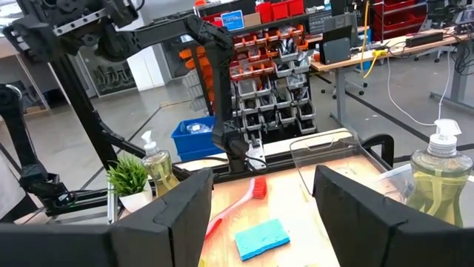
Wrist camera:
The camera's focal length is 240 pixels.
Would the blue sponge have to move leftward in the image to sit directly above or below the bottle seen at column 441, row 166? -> No.
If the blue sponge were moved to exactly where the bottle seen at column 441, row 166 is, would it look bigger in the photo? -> Yes.
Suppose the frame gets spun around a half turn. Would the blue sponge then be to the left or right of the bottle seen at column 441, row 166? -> Right.
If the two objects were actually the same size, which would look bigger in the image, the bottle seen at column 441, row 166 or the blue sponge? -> The bottle.
